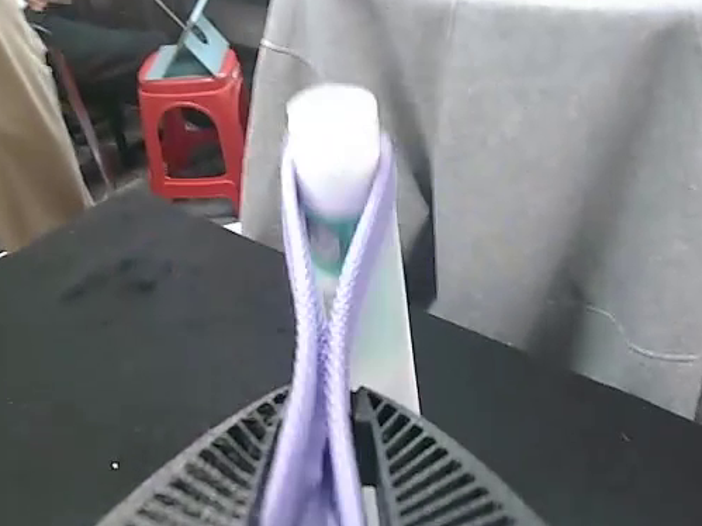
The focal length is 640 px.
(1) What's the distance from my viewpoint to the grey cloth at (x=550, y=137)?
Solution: about 568 mm
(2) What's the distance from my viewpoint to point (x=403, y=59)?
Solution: about 599 mm
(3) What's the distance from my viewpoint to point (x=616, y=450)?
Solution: about 464 mm
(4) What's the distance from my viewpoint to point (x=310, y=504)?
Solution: about 110 mm
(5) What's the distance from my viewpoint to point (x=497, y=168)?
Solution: about 604 mm
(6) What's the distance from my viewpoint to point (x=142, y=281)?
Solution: about 667 mm
